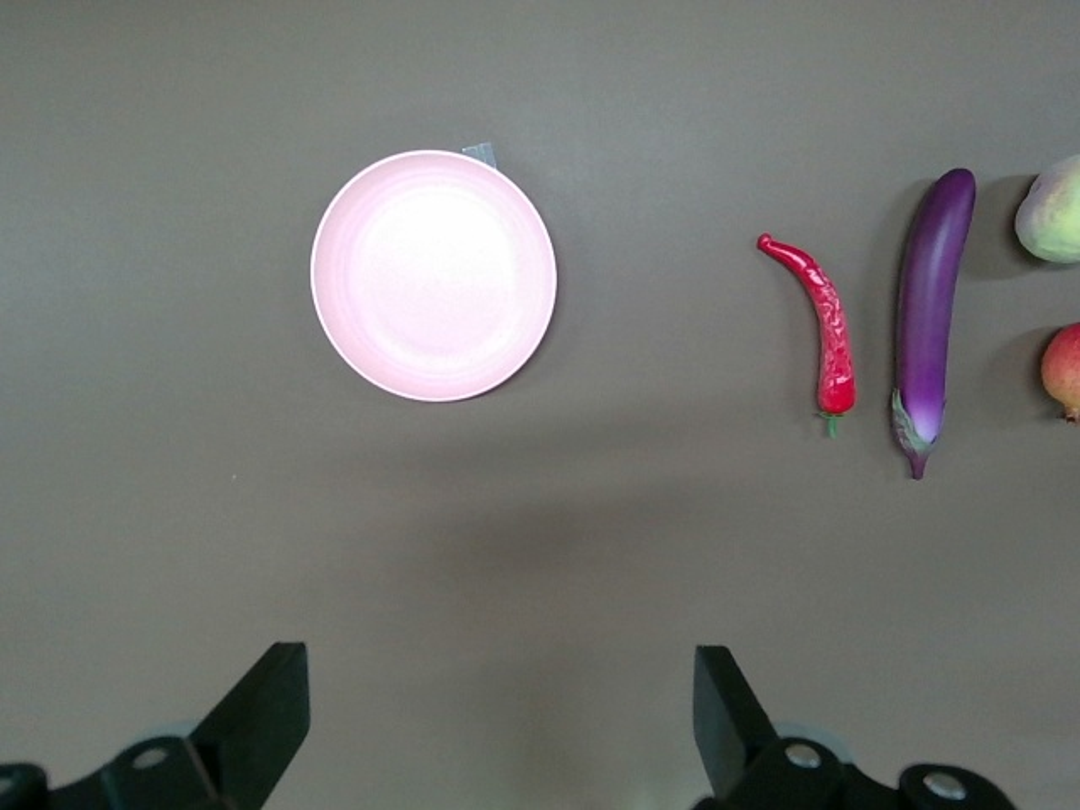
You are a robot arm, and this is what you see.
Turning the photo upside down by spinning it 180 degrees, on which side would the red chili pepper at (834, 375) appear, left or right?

left

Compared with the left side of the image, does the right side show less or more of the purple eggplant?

more

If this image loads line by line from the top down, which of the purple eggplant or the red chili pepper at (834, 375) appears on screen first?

the purple eggplant

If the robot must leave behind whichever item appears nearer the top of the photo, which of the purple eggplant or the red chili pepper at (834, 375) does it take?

the red chili pepper

